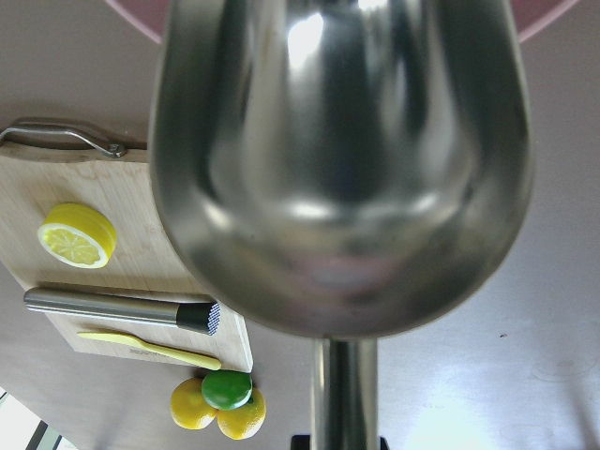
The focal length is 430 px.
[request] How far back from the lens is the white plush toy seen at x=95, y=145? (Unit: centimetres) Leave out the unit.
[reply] not visible
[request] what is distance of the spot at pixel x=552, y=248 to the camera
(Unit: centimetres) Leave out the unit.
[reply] 34.0
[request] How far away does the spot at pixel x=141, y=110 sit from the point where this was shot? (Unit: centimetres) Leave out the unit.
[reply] 30.0
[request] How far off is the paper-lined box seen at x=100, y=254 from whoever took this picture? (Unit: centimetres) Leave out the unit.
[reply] not in frame
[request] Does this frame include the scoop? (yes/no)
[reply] yes
